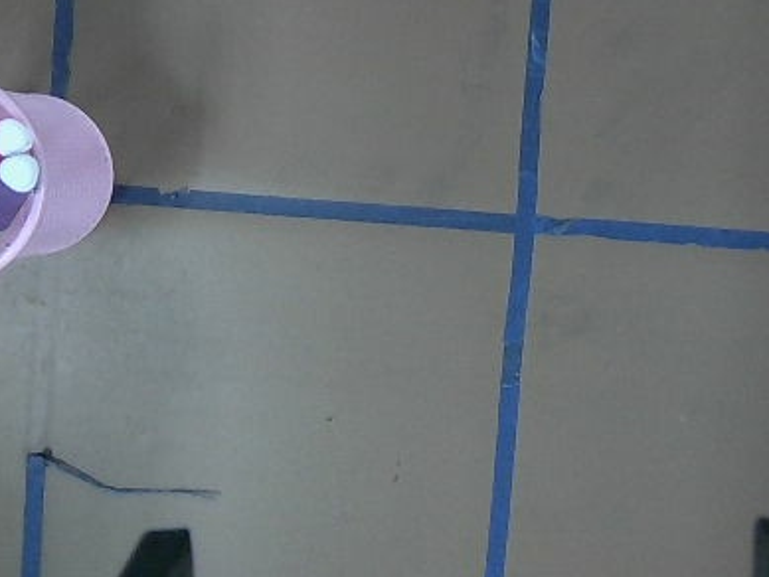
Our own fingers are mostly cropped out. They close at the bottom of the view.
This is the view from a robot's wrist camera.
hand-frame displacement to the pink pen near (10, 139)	left 0.166 meters, up 0.069 meters, forward 0.207 meters
